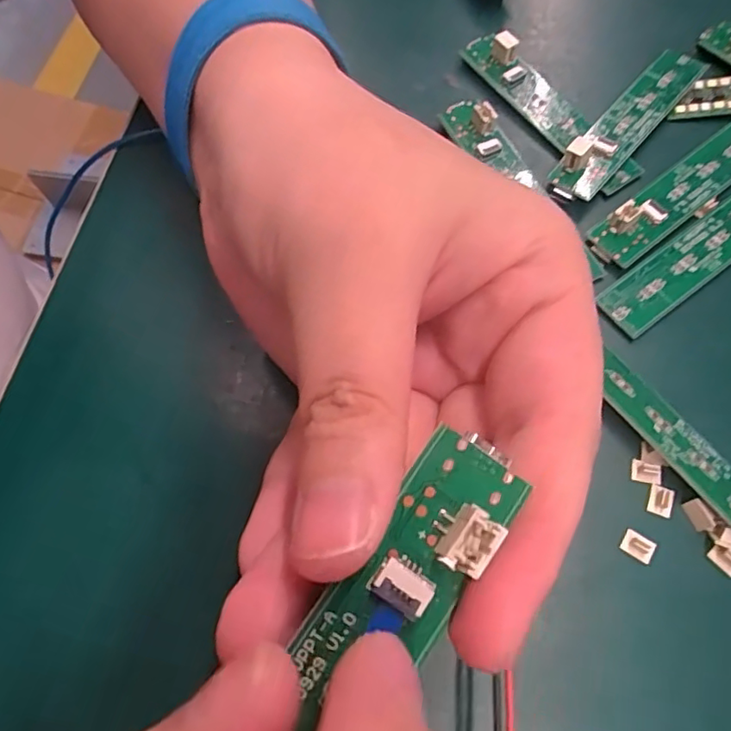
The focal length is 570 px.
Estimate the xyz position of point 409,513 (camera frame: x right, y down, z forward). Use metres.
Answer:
(0.007, 0.022, 0.085)

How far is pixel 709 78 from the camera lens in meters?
0.21

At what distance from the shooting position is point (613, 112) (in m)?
0.20

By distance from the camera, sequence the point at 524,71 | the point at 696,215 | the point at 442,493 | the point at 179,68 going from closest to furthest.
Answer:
the point at 442,493 < the point at 179,68 < the point at 696,215 < the point at 524,71

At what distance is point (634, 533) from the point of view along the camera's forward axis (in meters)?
0.15

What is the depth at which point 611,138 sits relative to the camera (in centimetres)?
19.9

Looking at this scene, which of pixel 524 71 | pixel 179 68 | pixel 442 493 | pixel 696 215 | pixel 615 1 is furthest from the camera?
pixel 615 1

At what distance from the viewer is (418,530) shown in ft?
0.28

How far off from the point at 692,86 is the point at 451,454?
196mm

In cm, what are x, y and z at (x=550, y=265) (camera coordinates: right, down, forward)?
(3.2, -1.7, 10.0)

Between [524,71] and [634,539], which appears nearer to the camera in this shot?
[634,539]

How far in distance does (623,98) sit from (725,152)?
0.130 ft

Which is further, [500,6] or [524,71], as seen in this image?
[500,6]

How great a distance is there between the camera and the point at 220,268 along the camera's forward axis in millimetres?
144

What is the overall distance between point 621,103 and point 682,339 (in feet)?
0.30

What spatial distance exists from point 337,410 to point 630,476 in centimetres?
10.8

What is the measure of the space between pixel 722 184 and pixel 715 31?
6.9 cm

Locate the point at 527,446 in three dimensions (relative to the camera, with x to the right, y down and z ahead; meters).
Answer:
(0.026, 0.013, 0.091)

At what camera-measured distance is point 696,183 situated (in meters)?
0.19

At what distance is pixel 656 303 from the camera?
17.7cm

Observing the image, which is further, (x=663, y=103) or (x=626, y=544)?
(x=663, y=103)

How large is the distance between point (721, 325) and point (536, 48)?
0.13 meters

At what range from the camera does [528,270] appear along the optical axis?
100 millimetres
